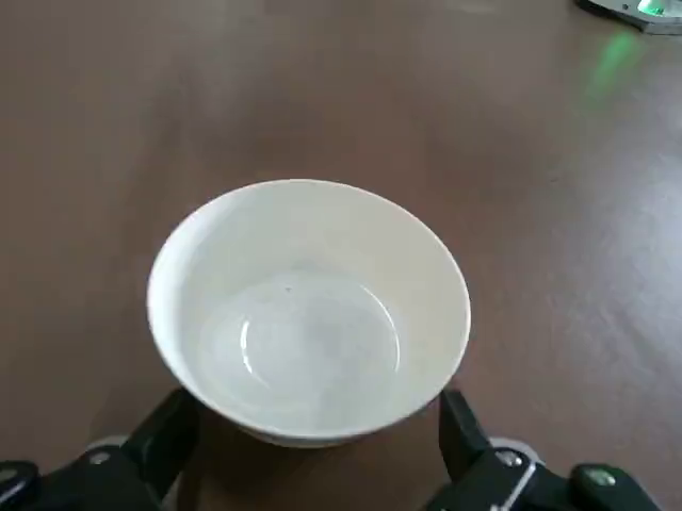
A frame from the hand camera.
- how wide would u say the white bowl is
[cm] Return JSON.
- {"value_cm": 11.4}
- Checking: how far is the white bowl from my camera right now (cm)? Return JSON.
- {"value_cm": 19.9}
